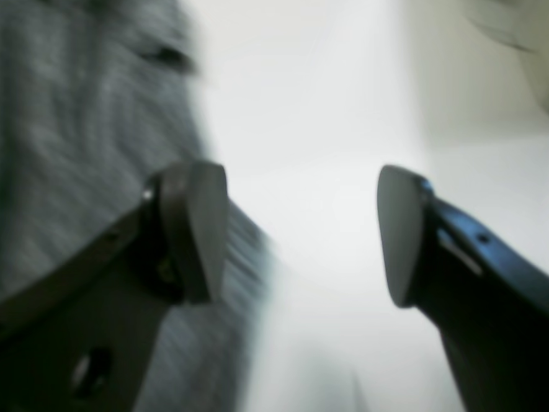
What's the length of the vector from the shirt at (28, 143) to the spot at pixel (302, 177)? 164 mm
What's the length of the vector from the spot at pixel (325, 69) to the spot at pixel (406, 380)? 236 mm
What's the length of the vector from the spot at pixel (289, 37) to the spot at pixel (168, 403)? 277 mm
